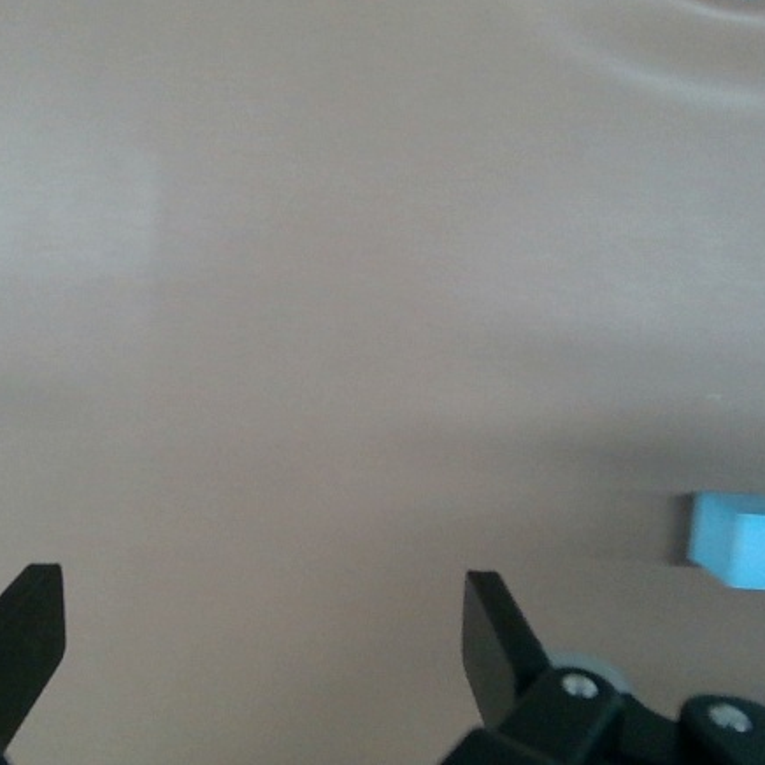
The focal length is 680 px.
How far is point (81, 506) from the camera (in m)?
0.58
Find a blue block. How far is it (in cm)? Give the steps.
Pixel: (751, 541)
Opposite edges: (745, 588), (758, 498)
Span in pixels = sqrt((758 - 745)^2 + (588 - 498)^2) = 91 px
Real span: about 7.3 cm
Distance = focal length * real span / span in pixels = 680 * 7.3 / 91 = 54.5 cm
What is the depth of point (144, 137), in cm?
55.6
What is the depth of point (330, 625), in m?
0.59
